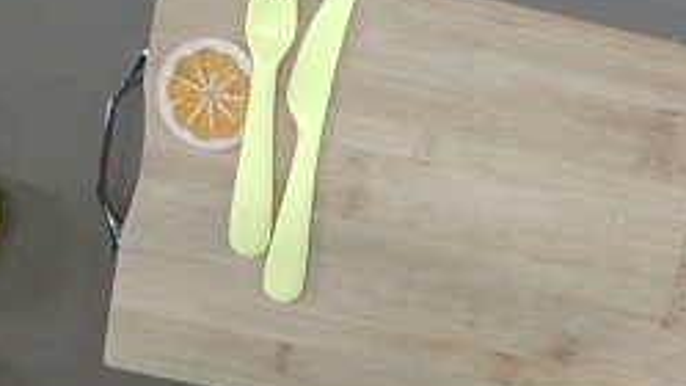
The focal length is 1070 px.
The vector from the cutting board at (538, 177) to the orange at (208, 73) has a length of eighteen centimetres.
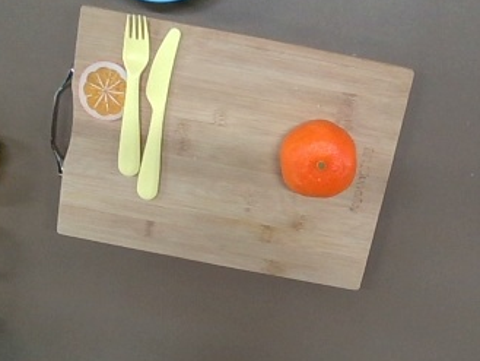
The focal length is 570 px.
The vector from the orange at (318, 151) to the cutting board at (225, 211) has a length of thirteen centimetres.
